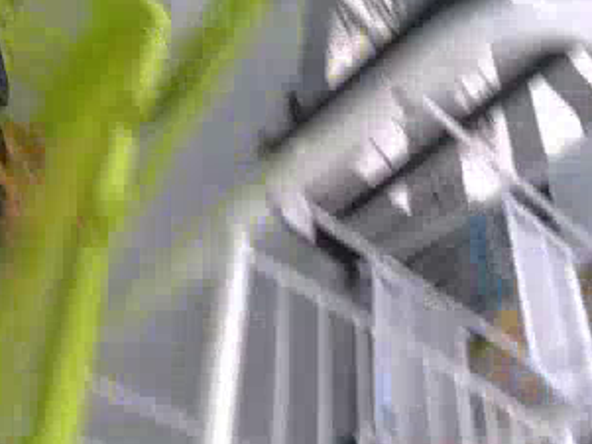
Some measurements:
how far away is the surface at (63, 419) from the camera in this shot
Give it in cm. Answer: The range from the camera to the surface at (63, 419) is 28.1 cm.
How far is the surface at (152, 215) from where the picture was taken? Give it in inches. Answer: The surface at (152, 215) appears at a camera distance of 70.3 in.
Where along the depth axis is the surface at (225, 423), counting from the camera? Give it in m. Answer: In camera coordinates, the surface at (225, 423) has a depth of 0.275 m.
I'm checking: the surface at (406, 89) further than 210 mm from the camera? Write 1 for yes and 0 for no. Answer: 1
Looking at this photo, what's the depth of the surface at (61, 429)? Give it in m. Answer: In this image, the depth of the surface at (61, 429) is roughly 0.278 m.
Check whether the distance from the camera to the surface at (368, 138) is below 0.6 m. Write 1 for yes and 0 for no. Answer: 1
